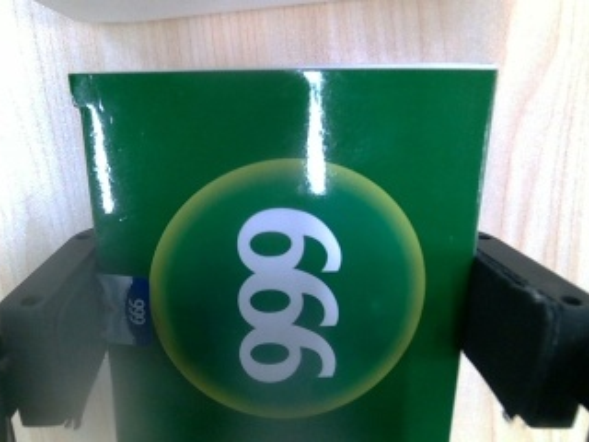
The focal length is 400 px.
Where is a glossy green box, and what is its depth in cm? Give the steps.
Position in the image: (286, 185)
Edges: (99, 256), (471, 253)
Size in pixels = sqrt((471 - 99)^2 + (256 - 253)^2) = 372 px
Real size: about 7.2 cm
Depth = focal length * real size / size in pixels = 400 * 7.2 / 372 = 7.7 cm
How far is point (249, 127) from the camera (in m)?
0.071
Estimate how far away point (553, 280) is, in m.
0.069
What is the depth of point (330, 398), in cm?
8.2
